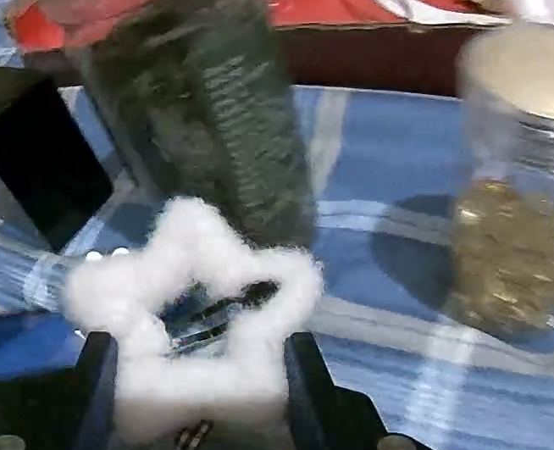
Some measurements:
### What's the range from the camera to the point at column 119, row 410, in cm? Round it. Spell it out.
eleven centimetres

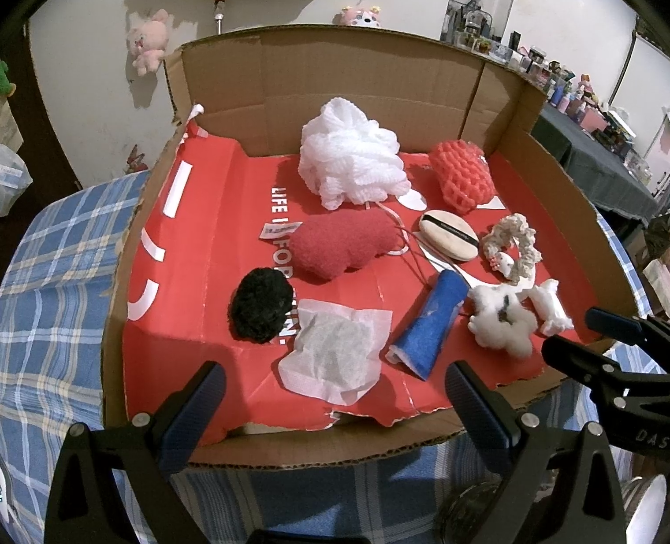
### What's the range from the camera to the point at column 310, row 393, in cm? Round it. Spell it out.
thirteen centimetres

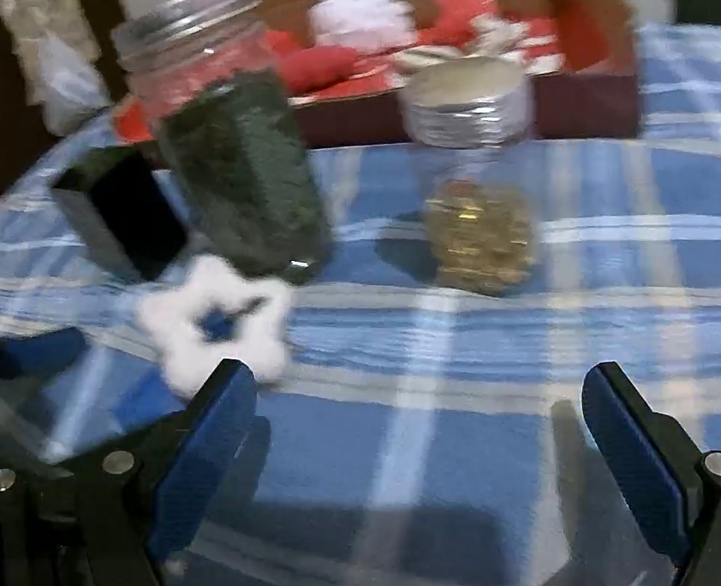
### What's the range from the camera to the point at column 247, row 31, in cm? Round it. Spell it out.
fourteen centimetres

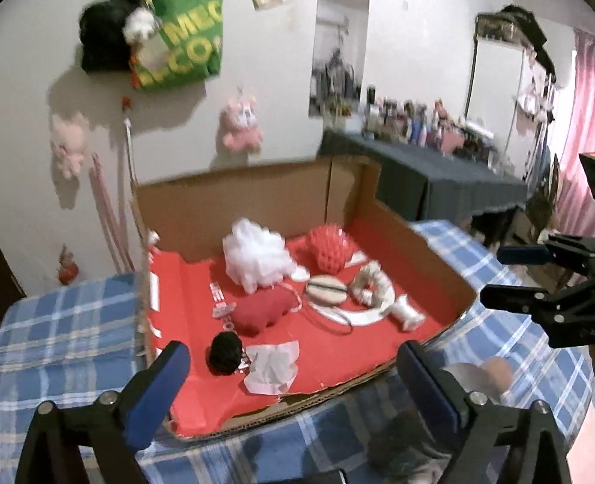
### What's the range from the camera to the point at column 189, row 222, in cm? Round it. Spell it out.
thirty-four centimetres

